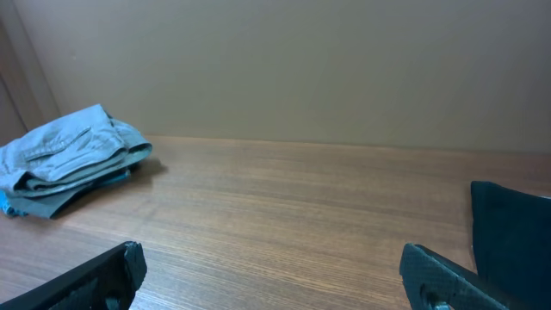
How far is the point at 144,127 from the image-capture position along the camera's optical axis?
2.688 ft

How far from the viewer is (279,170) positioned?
545 mm

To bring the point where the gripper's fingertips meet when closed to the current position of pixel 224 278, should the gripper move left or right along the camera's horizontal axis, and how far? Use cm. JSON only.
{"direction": "left", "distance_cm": 5.6}

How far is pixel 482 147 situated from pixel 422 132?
0.360 feet

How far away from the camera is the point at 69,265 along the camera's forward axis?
0.36m

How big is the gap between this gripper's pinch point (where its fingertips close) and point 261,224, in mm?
317

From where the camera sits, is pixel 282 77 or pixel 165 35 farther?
pixel 165 35

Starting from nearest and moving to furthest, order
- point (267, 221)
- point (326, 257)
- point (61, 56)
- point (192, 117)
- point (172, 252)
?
point (326, 257), point (172, 252), point (267, 221), point (192, 117), point (61, 56)

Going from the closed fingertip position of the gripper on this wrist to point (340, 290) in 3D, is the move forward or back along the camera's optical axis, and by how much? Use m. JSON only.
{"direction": "forward", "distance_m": 0.198}

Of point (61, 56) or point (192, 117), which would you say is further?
point (61, 56)

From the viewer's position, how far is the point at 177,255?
1.189 ft

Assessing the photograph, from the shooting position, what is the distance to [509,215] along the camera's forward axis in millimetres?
348

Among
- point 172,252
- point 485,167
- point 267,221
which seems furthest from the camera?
point 485,167

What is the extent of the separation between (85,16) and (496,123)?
95.1cm

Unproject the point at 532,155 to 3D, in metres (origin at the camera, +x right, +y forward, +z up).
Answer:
(0.467, 0.497, -0.002)

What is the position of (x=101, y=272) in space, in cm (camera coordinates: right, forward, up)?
(-4.5, 7.3, -3.1)

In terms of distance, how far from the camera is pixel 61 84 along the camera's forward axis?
859mm

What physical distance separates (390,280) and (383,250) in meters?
0.04

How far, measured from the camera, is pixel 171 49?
66.2 centimetres

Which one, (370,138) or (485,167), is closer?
(485,167)

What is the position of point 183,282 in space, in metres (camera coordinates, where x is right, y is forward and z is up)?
(-0.103, 0.322, -0.148)

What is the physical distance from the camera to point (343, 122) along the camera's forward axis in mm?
599

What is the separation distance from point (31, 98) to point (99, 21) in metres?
0.38

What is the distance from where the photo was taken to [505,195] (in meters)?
0.38

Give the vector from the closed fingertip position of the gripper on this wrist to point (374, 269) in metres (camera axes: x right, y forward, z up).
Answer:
(0.114, 0.218, -0.094)

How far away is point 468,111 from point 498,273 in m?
0.33

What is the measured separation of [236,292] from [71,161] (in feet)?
1.35
